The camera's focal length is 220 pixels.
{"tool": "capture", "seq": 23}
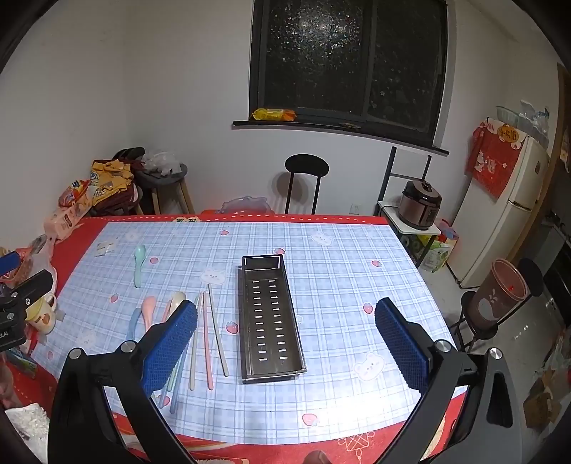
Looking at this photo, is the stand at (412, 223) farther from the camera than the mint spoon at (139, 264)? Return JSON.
{"answer": true}
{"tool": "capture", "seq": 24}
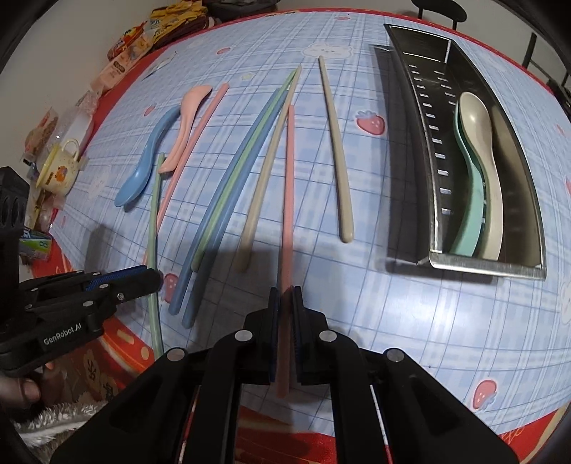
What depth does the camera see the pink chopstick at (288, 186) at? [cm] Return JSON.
{"answer_cm": 15}
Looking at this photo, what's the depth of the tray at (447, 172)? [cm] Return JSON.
{"answer_cm": 13}
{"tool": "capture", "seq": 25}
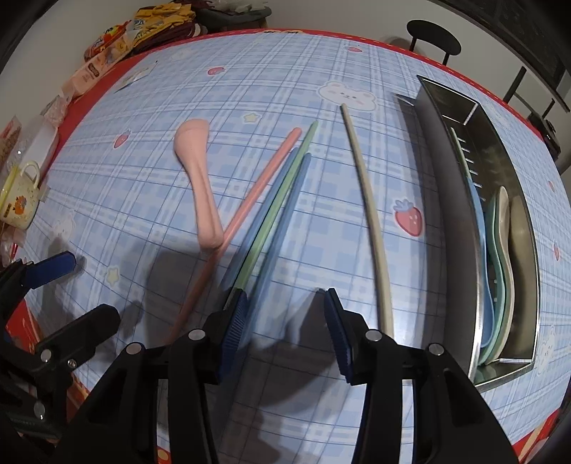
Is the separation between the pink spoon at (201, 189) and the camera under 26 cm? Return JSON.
{"answer": true}
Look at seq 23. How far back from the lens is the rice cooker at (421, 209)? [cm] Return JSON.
{"answer_cm": 118}
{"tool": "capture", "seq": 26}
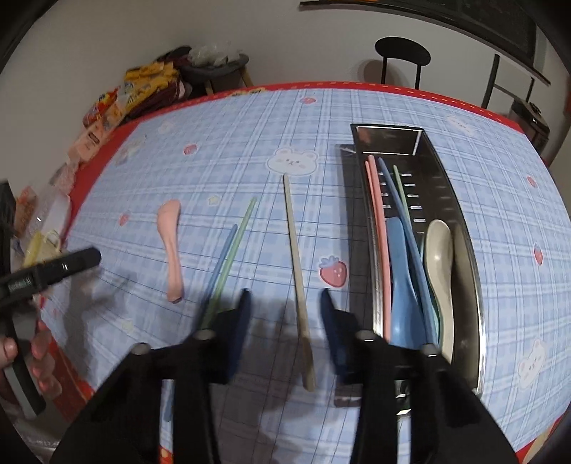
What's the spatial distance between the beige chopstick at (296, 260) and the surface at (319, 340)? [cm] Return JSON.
{"answer_cm": 8}
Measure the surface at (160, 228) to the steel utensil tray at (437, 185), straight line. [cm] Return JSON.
{"answer_cm": 32}
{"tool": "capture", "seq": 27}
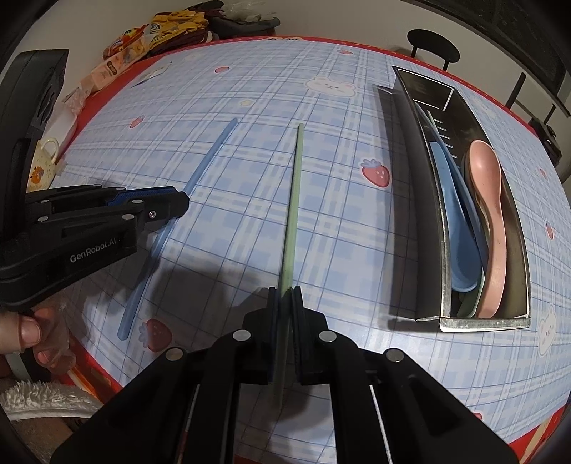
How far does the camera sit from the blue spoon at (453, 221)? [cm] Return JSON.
{"answer_cm": 13}
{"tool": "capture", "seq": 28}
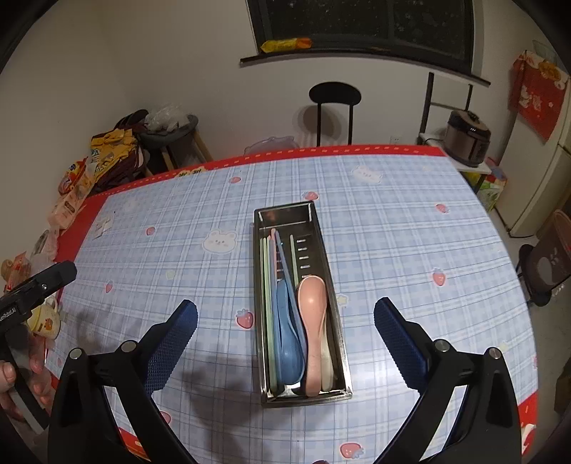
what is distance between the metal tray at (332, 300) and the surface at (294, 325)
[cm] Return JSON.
{"answer_cm": 6}
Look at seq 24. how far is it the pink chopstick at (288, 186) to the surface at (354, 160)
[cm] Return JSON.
{"answer_cm": 5}
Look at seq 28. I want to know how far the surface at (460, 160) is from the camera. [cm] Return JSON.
{"answer_cm": 88}
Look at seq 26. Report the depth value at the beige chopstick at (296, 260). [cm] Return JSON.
{"answer_cm": 20}
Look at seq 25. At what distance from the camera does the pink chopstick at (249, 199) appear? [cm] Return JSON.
{"answer_cm": 15}
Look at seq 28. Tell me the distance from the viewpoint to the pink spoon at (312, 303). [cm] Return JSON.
{"answer_cm": 26}
